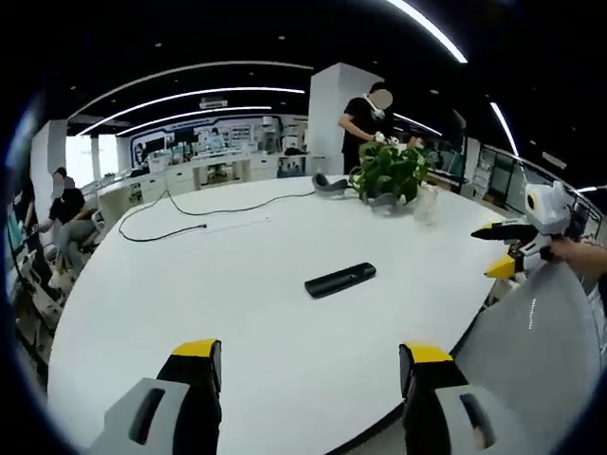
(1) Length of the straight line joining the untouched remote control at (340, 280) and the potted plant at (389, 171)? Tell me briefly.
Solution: I get 554 millimetres.
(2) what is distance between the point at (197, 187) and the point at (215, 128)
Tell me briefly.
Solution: 3099 millimetres or so.
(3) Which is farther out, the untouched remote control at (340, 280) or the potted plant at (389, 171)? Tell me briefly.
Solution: The potted plant is farther.
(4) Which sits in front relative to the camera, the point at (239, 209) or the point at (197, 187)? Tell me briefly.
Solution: The point at (239, 209), by the look of it.
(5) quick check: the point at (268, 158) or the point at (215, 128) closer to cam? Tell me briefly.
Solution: The point at (268, 158) sits closer.
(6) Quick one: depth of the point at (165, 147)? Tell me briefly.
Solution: 3561 millimetres, roughly.
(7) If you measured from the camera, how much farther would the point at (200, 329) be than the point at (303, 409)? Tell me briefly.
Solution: I'd say 81 millimetres.
